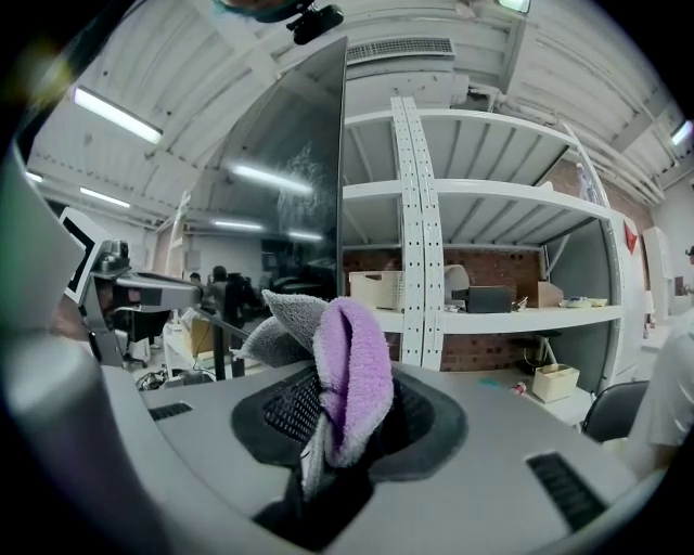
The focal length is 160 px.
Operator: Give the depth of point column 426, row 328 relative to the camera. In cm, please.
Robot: 42cm
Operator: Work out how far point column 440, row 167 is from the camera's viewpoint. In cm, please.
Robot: 84cm
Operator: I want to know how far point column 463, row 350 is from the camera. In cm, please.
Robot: 90cm
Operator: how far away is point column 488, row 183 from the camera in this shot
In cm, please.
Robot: 40cm
